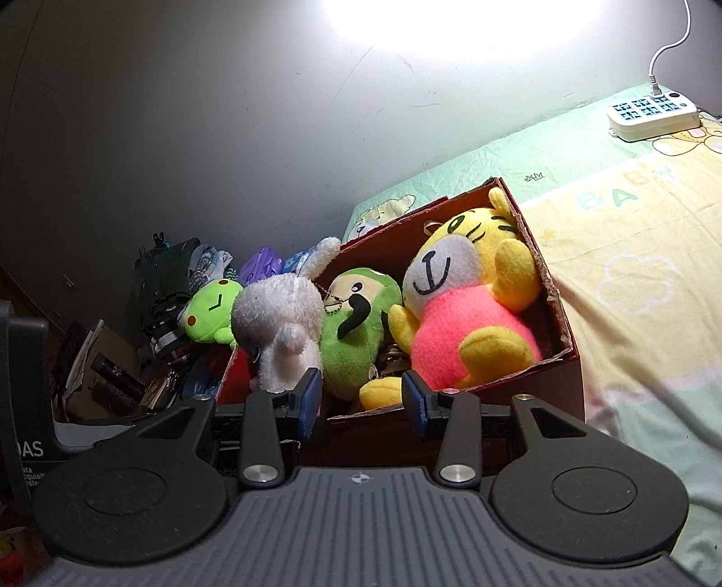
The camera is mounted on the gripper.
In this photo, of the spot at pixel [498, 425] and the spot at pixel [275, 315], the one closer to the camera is the spot at pixel [498, 425].
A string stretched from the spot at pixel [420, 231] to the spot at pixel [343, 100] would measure 44.6 centimetres.
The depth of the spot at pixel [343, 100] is 59.8 centimetres.
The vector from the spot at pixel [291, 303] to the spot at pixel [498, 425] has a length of 18.2 centimetres.
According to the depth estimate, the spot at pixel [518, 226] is 21.1 centimetres from the camera.
